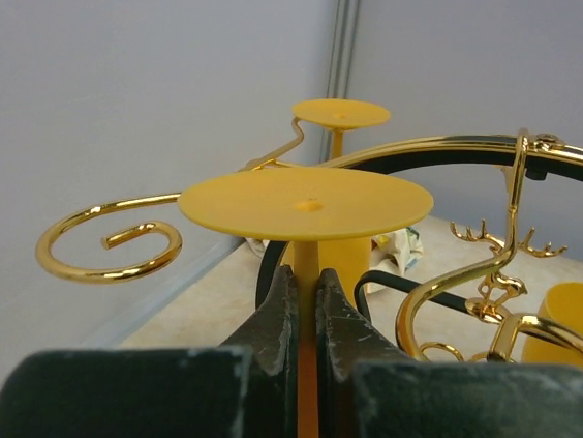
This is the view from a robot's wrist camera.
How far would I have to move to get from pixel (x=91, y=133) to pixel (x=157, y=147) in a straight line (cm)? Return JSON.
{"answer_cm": 8.1}
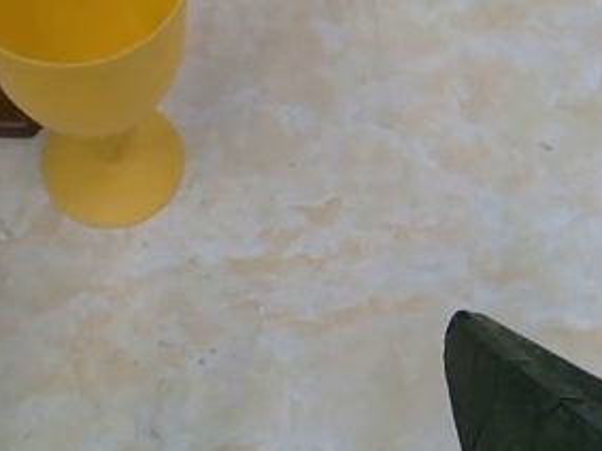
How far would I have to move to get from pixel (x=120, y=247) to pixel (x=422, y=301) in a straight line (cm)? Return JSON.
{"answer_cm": 15.5}
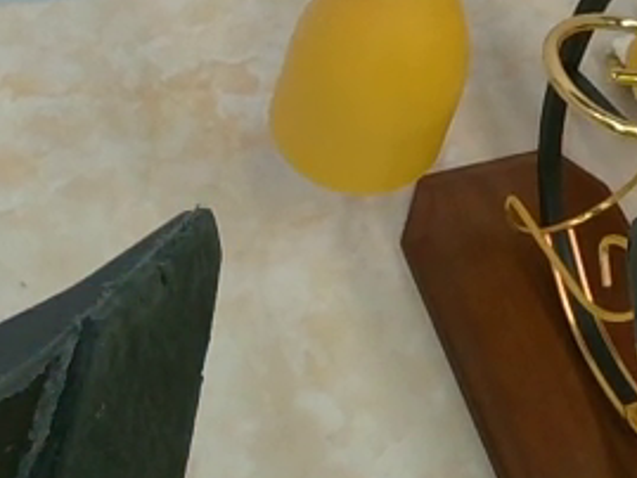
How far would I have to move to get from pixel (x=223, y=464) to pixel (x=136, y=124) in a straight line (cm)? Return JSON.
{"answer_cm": 19.8}
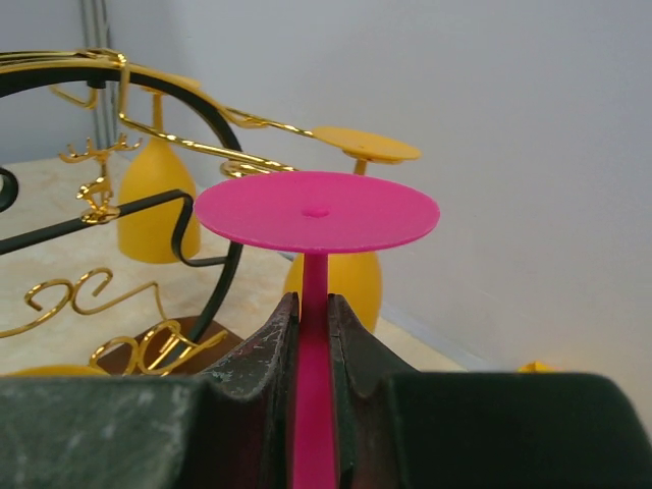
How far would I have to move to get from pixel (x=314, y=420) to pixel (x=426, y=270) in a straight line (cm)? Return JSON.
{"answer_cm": 40.3}
